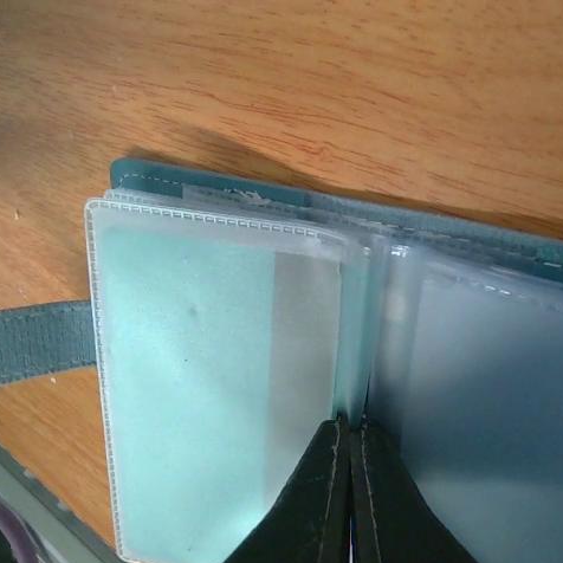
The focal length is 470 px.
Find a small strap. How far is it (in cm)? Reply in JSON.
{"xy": [34, 340], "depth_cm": 12.2}
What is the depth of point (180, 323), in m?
0.098
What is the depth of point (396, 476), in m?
0.068
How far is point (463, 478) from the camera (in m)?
0.079
